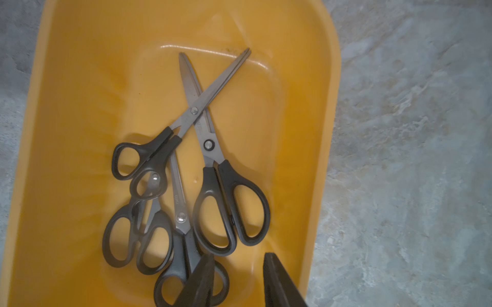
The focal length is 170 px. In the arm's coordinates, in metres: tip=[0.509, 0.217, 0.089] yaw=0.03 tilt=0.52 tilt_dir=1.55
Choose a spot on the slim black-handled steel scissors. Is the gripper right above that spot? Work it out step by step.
Slim black-handled steel scissors: pixel (224, 175)
Going straight down, the gripper lands at: (237, 226)
Gap right in the picture ≈ -0.012 m
Gap up in the picture ≈ 0.042 m
Picture right, in the arm's axes = (cos(yaw), sin(yaw)) = (cos(0.03), sin(0.03)) = (1.000, 0.030)
Picture up, in the arm's axes = (-sin(yaw), cos(yaw)) = (-0.030, 1.000)
Move = gap right × picture right + gap up × picture up = -0.012 × (1.000, 0.030) + 0.042 × (-0.030, 1.000) = (-0.013, 0.042) m
New position = tip + move = (0.509, 0.217) + (-0.013, 0.042) = (0.496, 0.259) m
Length of the move = √((-0.013)² + 0.042²) = 0.044 m
Lined up (within 0.02 m)? 0.044 ≥ 0.02, so no
